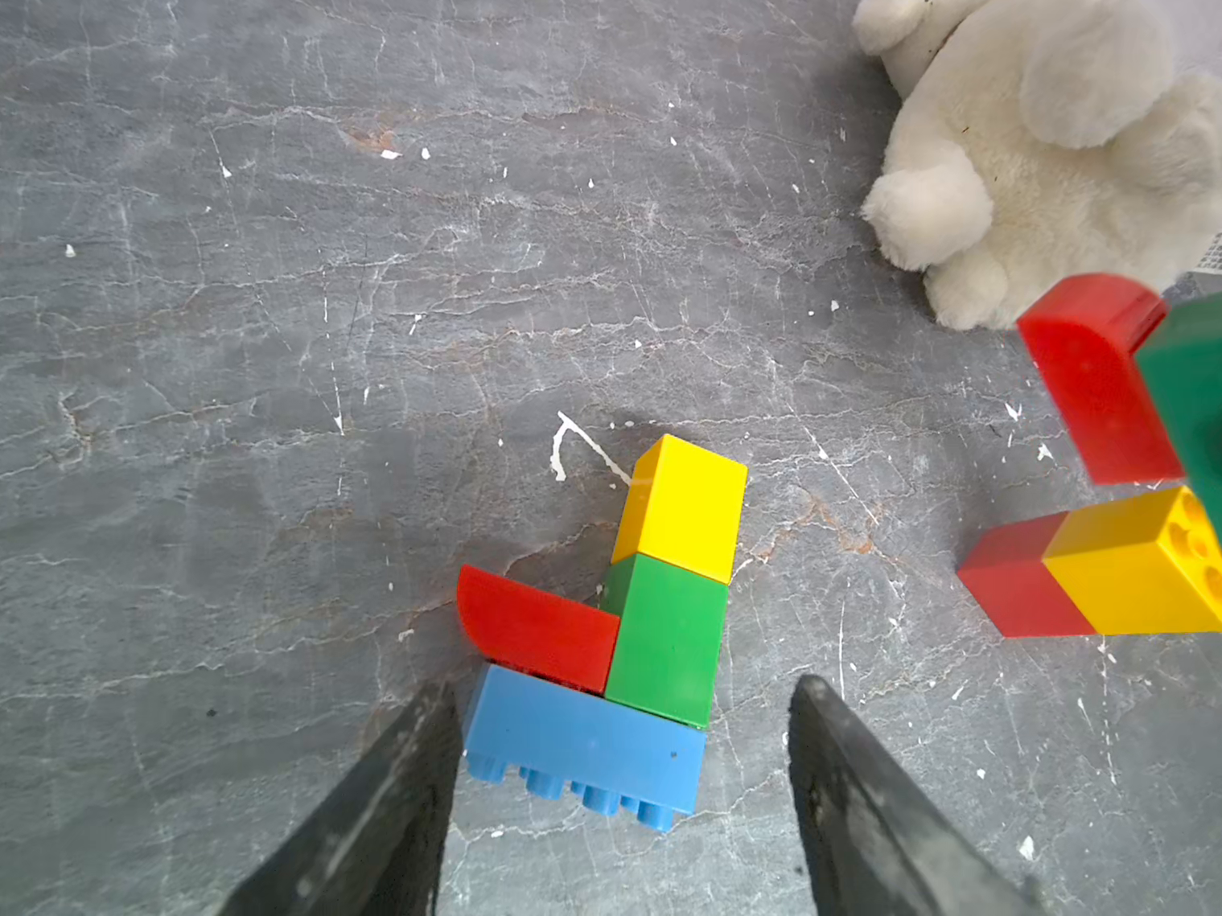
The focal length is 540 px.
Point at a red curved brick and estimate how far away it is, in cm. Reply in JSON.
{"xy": [531, 629], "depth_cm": 14.8}
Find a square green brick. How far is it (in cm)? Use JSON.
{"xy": [670, 605], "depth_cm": 16.2}
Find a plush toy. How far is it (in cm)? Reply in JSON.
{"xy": [1067, 160], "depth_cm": 24.3}
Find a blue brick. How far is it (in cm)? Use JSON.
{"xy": [627, 757], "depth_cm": 14.5}
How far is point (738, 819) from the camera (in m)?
0.18
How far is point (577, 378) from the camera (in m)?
0.21
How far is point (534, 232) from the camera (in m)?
0.23
